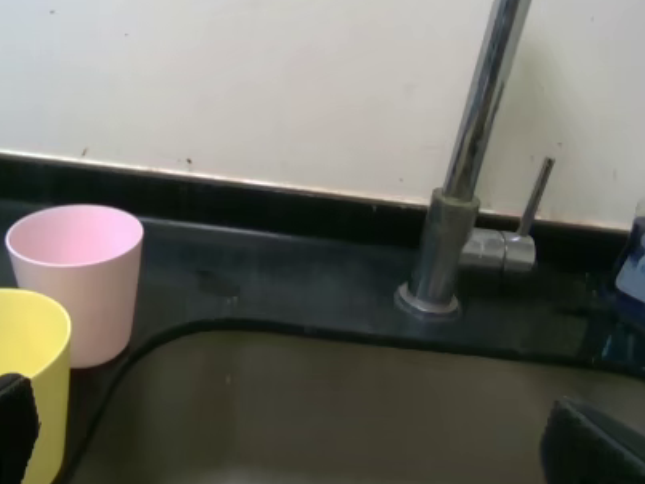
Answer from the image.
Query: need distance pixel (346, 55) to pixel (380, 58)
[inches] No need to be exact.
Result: About 1 inch, straight-line.
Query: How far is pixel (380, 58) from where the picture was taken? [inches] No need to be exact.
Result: Maybe 18 inches.
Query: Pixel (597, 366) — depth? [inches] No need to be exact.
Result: Roughly 16 inches from the viewpoint.
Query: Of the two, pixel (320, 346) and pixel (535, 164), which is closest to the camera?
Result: That's pixel (320, 346).
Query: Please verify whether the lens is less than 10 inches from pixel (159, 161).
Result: no
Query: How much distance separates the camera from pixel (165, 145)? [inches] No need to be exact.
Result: It's 19 inches away.
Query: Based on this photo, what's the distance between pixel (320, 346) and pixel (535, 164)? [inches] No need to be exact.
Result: Close to 11 inches.
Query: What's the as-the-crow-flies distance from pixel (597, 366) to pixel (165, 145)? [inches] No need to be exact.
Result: About 16 inches.
